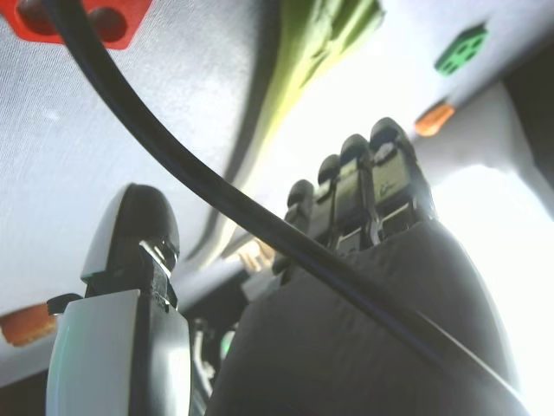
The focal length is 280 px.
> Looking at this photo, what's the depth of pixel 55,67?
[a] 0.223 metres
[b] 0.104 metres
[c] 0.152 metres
b
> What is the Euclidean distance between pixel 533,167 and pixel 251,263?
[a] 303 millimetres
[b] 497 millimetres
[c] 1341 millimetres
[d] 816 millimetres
b
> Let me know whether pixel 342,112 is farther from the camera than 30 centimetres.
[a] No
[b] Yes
a
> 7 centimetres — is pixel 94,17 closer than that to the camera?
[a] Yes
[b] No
b
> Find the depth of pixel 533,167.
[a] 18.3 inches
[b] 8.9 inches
a
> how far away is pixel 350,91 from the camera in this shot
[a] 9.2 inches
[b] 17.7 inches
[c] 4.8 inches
a
